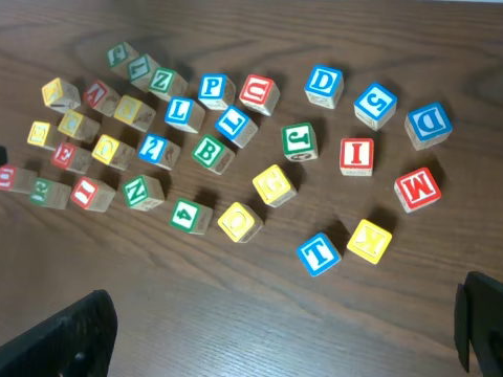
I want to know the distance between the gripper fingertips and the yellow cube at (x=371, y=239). 0.222 meters
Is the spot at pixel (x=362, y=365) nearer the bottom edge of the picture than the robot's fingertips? yes
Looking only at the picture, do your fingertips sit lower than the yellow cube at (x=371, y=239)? yes
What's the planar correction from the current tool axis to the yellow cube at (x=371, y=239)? right: 0.081 meters and down: 0.096 meters
